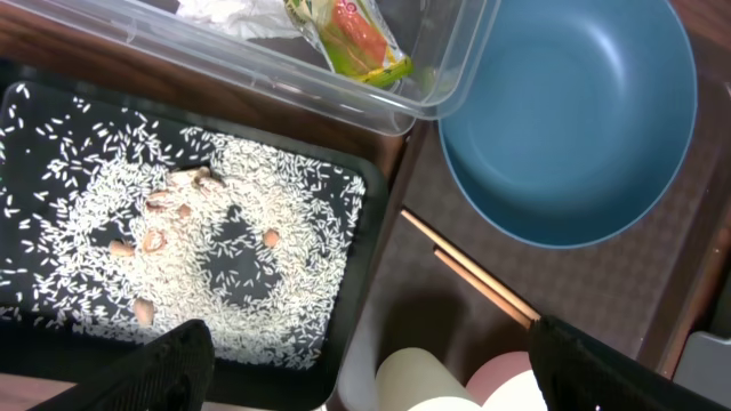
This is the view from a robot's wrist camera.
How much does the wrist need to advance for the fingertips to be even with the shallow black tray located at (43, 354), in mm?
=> About 111 mm
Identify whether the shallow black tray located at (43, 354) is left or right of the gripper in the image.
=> Left
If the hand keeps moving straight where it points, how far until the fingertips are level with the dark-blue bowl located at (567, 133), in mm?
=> About 236 mm
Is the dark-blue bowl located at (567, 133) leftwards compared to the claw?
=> Nope
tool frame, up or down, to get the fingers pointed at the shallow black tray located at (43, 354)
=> Down
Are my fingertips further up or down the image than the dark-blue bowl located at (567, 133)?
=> Down
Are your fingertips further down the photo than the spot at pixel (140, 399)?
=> Nope
